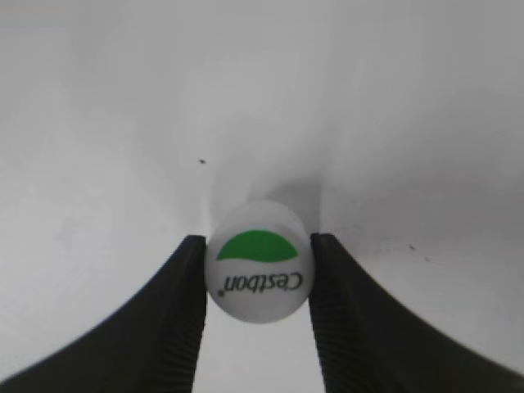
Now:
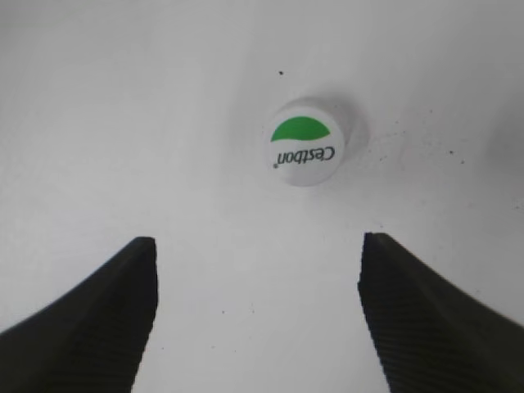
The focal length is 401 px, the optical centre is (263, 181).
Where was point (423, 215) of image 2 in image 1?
hidden
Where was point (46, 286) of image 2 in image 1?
out of view
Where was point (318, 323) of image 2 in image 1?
out of view
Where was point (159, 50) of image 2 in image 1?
[39, 142]
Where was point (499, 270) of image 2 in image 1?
hidden
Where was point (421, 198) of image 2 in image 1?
hidden
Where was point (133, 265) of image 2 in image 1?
on the gripper
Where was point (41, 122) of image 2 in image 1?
out of view
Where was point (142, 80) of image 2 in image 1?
[25, 177]
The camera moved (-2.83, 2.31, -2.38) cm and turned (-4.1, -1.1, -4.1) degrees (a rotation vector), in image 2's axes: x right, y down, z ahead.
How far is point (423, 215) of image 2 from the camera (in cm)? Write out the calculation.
Same point in image 1: hidden, so can't triangulate
Depth by eye ~ 15.4 cm
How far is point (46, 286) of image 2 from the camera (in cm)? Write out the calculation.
Same point in image 1: out of view, so can't triangulate
Depth by eye ~ 20.1 cm
